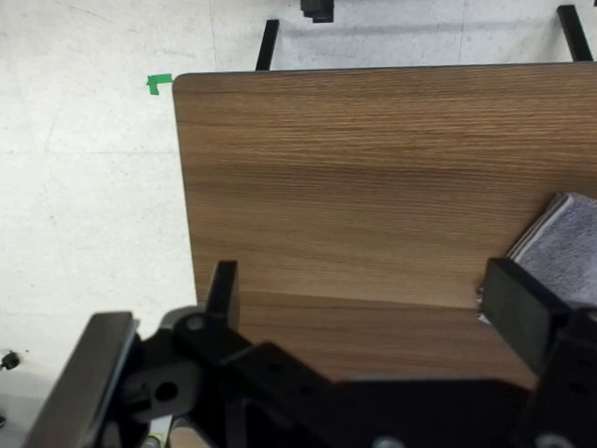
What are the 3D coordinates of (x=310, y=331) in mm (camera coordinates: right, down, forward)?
(17, 153, 644)

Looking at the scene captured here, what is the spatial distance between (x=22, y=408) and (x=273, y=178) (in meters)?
1.936

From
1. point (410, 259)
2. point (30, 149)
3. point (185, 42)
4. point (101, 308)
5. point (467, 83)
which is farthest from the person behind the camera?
point (101, 308)

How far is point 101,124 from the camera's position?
1314 mm

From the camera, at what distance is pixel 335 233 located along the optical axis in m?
0.576

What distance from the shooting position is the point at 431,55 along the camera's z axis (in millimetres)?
1112

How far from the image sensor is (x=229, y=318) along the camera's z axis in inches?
4.93

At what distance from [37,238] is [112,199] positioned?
342 millimetres

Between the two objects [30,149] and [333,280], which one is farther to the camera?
[30,149]

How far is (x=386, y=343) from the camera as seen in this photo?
0.631m

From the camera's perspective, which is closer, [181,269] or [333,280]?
[333,280]

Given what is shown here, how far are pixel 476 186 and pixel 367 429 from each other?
50.0 centimetres

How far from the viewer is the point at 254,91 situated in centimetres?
52.4

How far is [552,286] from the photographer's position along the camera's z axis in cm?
54.8

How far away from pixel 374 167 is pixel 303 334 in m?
0.262

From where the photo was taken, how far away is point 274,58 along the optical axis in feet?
3.828

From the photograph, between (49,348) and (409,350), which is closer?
(409,350)

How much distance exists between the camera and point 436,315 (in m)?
0.601

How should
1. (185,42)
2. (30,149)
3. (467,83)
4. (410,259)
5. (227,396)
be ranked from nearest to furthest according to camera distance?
(227,396) → (467,83) → (410,259) → (185,42) → (30,149)

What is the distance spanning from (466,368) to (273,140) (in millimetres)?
404

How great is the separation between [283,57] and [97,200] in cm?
73.5

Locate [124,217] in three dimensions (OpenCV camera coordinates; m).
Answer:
(-0.549, -0.021, 1.425)

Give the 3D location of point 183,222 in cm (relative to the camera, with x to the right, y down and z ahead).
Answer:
(-35.4, -0.5, 139.9)
